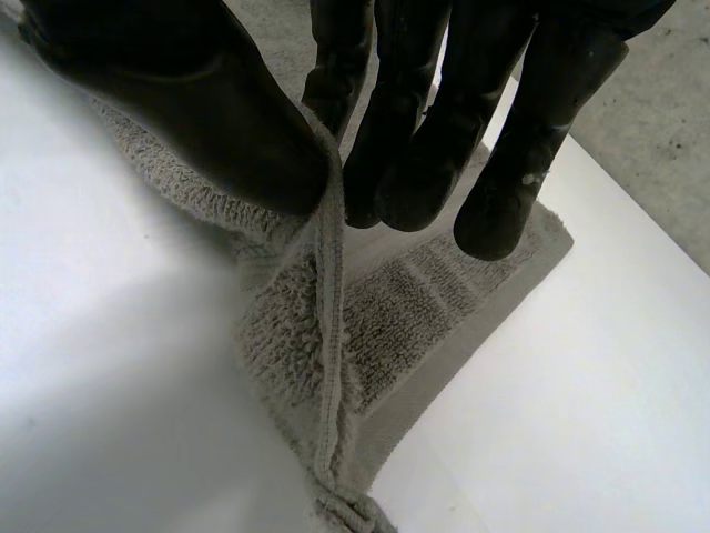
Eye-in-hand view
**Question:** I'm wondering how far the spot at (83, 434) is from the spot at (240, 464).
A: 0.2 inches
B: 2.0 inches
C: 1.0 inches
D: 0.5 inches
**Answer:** B

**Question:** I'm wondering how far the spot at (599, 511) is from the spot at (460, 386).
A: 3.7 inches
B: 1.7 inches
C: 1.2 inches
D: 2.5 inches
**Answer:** A

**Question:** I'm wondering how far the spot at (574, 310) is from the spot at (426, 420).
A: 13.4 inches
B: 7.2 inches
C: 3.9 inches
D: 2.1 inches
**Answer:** B

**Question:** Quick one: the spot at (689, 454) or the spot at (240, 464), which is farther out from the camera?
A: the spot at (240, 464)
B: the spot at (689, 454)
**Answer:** B

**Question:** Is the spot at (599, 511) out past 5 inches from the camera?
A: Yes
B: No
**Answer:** A

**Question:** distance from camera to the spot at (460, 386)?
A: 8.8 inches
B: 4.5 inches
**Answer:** A

